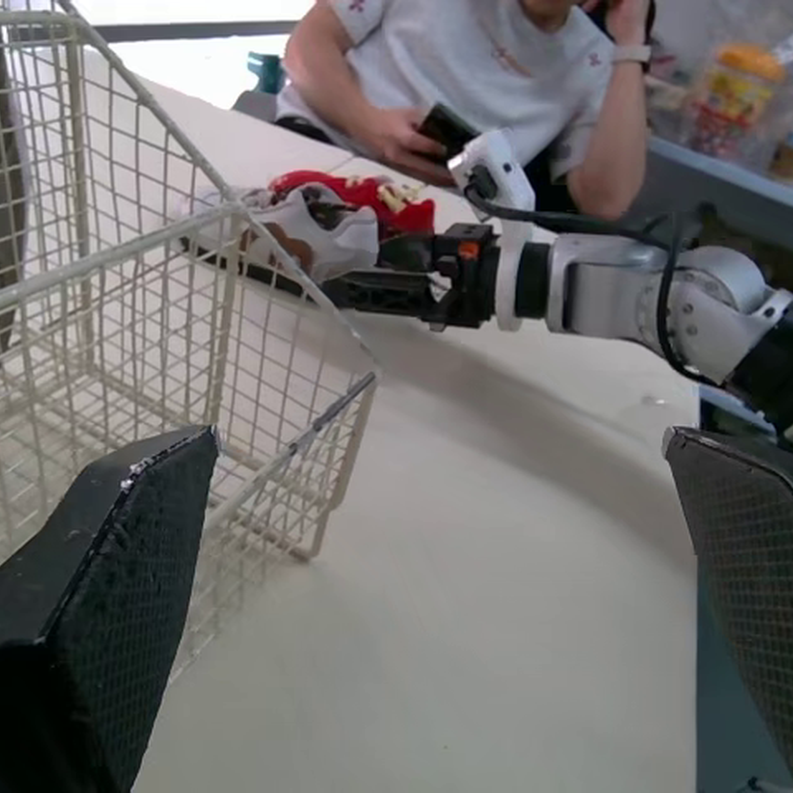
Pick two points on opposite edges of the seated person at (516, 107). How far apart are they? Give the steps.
Actual span ≈ 54.0 cm
Endpoints: (278, 102), (645, 110)
Span in the image = √((645 - 278)² + (110 - 102)²) = 367 px
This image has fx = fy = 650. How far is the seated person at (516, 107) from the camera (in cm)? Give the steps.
Depth = focal length · actual span / span in the image = 650 · 54.0 / 367 = 95.6 cm
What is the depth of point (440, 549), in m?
0.318
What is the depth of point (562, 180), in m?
1.027
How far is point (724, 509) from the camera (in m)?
0.085
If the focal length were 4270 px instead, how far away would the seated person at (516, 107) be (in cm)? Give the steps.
Depth = focal length · actual span / span in the image = 4270 · 54.0 / 367 = 628.3 cm
